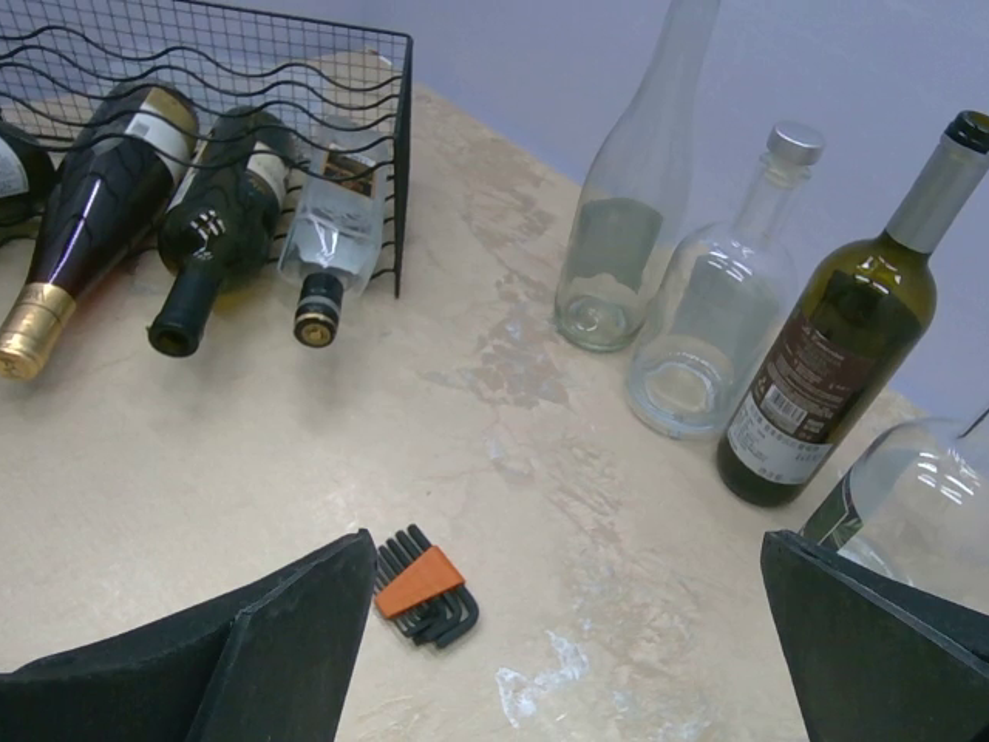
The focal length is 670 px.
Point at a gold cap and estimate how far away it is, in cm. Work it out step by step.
Position in the image: (23, 340)
Edges: (5, 377), (53, 285)
Apparent size = sqrt((53 - 5)^2 + (377 - 285)^2) = 104 px
Actual size: about 6.8 cm
Depth = focal length * actual size / apparent size = 670 * 6.8 / 104 = 43.8 cm
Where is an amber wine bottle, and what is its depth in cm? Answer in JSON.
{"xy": [223, 212], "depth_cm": 49.4}
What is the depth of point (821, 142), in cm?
40.0
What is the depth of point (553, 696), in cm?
37.9
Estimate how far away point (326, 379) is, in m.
0.504
